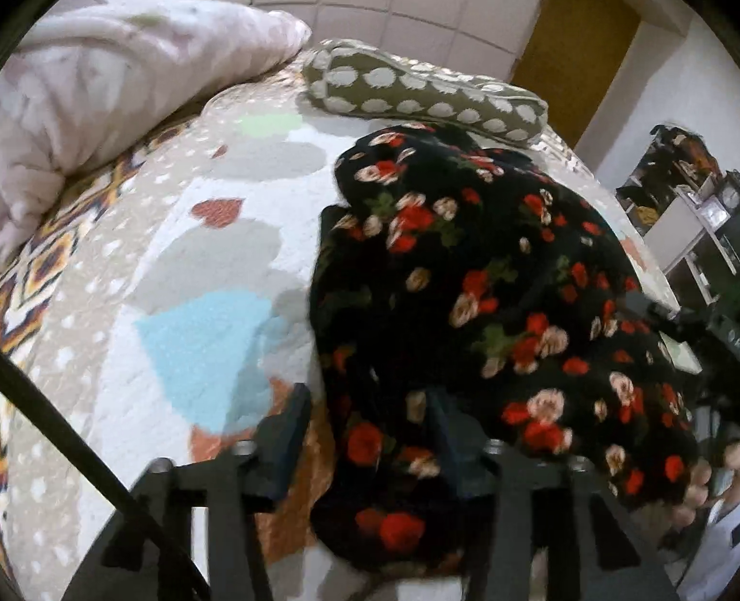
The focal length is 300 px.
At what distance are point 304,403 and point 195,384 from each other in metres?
0.08

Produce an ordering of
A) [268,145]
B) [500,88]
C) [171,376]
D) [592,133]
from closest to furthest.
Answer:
[171,376], [268,145], [500,88], [592,133]

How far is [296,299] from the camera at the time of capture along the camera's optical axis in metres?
0.18

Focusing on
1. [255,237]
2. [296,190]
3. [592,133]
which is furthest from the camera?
[592,133]

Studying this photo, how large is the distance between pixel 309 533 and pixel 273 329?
0.377ft

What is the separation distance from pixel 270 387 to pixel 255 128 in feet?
1.07

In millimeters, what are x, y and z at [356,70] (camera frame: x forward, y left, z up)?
(305, 17, 304)

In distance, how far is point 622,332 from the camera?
0.11 m

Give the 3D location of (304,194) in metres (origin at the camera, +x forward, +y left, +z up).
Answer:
(0.246, 0.057, 0.095)

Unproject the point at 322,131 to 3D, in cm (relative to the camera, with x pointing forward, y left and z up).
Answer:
(32.8, 6.0, 21.4)

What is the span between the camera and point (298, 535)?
0.11 meters

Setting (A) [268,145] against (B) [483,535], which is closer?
(B) [483,535]

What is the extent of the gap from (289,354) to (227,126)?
326 mm

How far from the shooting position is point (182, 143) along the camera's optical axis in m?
0.27

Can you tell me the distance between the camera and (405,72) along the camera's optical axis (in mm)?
327

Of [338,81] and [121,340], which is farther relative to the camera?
[338,81]

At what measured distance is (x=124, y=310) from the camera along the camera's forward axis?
14.5 centimetres

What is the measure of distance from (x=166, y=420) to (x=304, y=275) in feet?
0.41

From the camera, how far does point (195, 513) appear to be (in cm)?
9.8

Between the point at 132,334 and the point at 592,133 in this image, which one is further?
the point at 592,133

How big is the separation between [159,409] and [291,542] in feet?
0.32

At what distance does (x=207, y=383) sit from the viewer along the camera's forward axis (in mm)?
138

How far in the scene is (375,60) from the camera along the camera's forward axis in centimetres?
30.3
